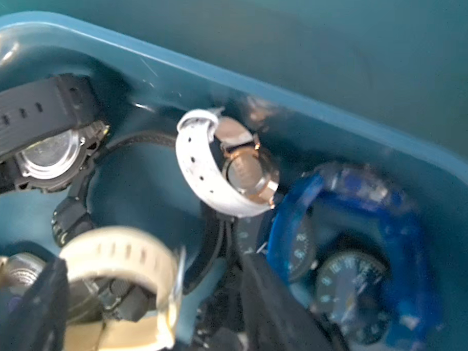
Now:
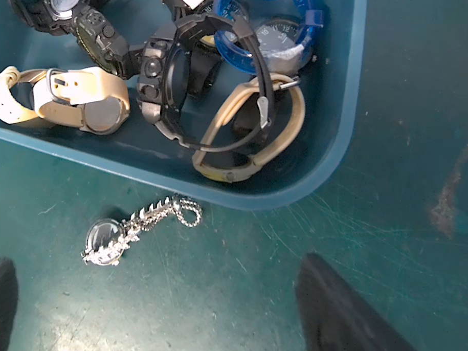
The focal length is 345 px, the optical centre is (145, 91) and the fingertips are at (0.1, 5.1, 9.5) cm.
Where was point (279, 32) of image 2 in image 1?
[355, 271]
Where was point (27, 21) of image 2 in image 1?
out of view
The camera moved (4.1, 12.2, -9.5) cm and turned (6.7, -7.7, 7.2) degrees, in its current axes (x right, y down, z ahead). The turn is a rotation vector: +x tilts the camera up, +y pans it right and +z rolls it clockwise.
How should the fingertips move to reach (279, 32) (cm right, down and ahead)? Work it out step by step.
Same point in image 1: (355, 271)
Lens distortion: small
Without the rotation = (355, 271) rotated by (-6.7, 7.7, -7.2) degrees = (473, 313)
Parallax in y = 313 - 32 = 281 px
Pixels from centre = 313 - 91 = 222 px
Depth = (focal length * move down - pixels from centre * move ahead) / parallax = (345 * 12.2 - 222 * (-9.5)) / 281 = (4209 - (-2109)) / 281 = 6318 / 281 = 22.5 cm
Right of the camera ~ 8.7 cm
Down from the camera ~ -3.6 cm
Offset = (right, down, depth) - fingertips = (8.7, -3.6, 22.5) - (0.1, 5.1, 9.5) = (8.6, -8.7, 13.0) cm
Is that point where the fingertips would close? no
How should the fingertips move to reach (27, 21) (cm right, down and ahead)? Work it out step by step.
Same point in image 1: out of view, so can't triangulate
Estimated depth ~ 26.5 cm
Right of the camera ~ -9.1 cm
Down from the camera ~ -5.0 cm
Offset = (right, down, depth) - fingertips = (-9.1, -5.0, 26.5) - (0.1, 5.1, 9.5) = (-9.2, -10.1, 17.0) cm
Is that point where the fingertips would close? no
